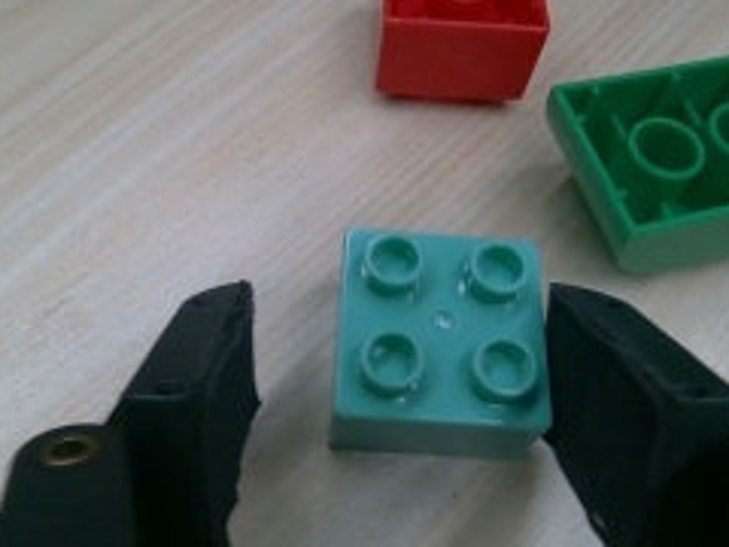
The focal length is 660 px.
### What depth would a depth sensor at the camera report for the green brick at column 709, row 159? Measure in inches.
The camera is 4.8 inches from the green brick at column 709, row 159.

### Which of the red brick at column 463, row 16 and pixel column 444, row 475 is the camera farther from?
I think the red brick at column 463, row 16.

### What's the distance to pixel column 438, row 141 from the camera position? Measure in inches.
I'd estimate 5.6 inches.

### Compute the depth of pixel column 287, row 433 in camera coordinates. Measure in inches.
4.3 inches from the camera.

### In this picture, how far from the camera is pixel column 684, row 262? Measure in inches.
It's about 5.0 inches away.

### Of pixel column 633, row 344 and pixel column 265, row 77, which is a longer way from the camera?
Pixel column 265, row 77 lies farther out.

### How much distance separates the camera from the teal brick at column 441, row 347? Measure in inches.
The camera is 3.6 inches from the teal brick at column 441, row 347.

